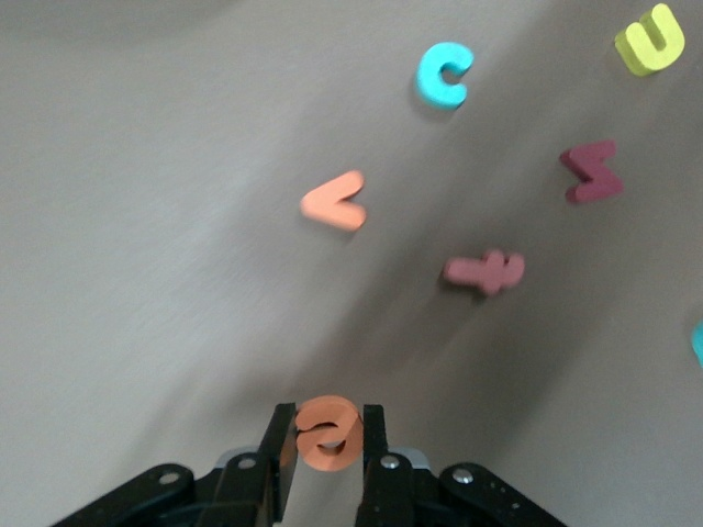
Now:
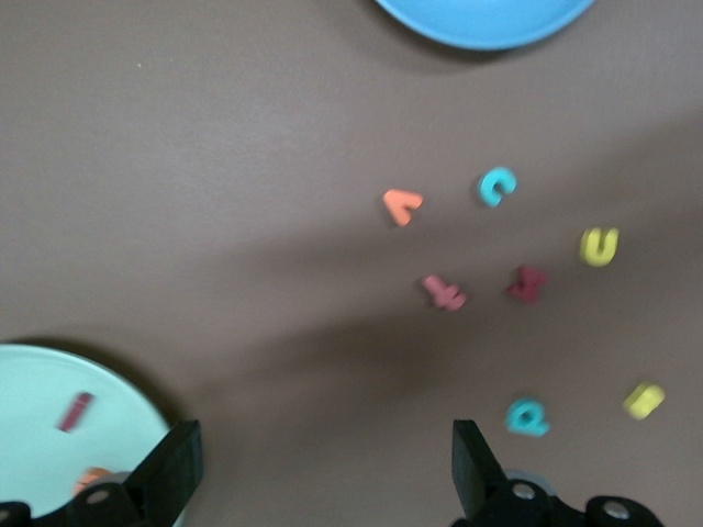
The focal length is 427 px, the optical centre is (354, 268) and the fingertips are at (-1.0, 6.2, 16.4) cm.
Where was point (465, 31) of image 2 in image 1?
out of view
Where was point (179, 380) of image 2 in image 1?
out of view
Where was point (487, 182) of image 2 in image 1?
[429, 81]
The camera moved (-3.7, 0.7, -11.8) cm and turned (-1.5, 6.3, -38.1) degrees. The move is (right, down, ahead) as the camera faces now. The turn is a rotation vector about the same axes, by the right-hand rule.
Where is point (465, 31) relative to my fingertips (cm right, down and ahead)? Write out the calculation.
Same point in image 1: out of view, so can't triangulate
Depth by eye ≈ 26.8 cm
Right of the camera ≈ 7.0 cm
Down from the camera ≈ -15.1 cm
Offset = (right, down, depth) − fingertips = (7.0, -15.1, 26.8) − (-1.0, 6.2, 16.4) = (8.0, -21.3, 10.4) cm
Between the fingers? no
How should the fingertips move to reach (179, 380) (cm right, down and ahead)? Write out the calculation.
Same point in image 1: out of view, so can't triangulate
Depth by eye ≈ 29.8 cm
Right of the camera = (x − centre x) × depth / focal length = (179 − 354) × 29.8 / 427 = -12.2 cm
Down from the camera = (y − centre y) × depth / focal length = (380 − 268) × 29.8 / 427 = 7.8 cm
Offset = (right, down, depth) − fingertips = (-12.2, 7.8, 29.8) − (-1.0, 6.2, 16.4) = (-11.2, 1.6, 13.4) cm
Between the fingers? no
